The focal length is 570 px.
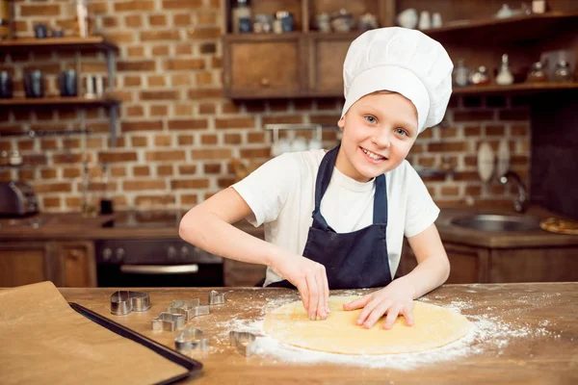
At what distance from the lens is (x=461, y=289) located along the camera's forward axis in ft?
4.52

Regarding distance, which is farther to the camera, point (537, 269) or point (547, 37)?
point (547, 37)

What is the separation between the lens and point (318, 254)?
1537 millimetres

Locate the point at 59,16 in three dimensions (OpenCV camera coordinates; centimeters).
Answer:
(-126, -96, 311)

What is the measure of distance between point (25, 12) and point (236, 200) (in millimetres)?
2334

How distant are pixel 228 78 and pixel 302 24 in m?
0.47

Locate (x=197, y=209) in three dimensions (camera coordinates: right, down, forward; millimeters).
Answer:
(-224, 42, 1398)

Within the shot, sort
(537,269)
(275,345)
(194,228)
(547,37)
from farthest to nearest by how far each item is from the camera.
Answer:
(547,37) → (537,269) → (194,228) → (275,345)

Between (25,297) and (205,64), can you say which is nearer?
(25,297)

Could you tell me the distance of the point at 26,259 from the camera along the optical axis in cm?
265

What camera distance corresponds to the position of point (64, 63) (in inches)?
124

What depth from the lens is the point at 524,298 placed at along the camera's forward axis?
128cm

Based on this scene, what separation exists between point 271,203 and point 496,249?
3.91 feet

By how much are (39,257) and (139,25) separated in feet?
4.41

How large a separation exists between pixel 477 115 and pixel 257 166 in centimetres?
124

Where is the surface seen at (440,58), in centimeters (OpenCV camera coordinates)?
(36, -32, 136)

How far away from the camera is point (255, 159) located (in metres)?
3.19

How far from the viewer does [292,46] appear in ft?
9.37

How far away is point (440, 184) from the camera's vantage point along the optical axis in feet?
10.4

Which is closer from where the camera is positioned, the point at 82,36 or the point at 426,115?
the point at 426,115

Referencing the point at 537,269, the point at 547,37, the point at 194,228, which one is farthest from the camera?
the point at 547,37

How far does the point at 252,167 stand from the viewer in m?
3.17

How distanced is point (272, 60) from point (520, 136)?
1.42 metres
